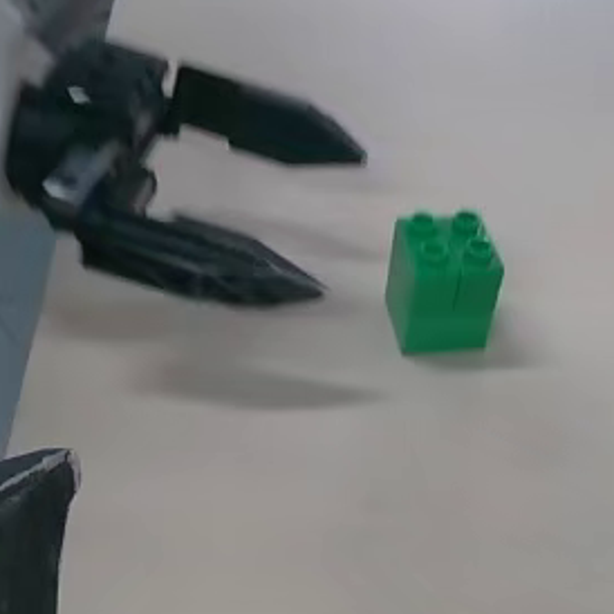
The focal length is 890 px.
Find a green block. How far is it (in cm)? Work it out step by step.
Pixel: (444, 276)
Opposite edges: (441, 219), (448, 351)
Span in pixels = √((448 − 441)² + (351 − 219)²) = 132 px
Physical span ≈ 4.5 cm
Depth = focal length × physical span / span in pixels = 890 × 4.5 / 132 = 30.3 cm
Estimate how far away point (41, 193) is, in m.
0.28
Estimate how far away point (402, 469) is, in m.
0.28
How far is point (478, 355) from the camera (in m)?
0.31
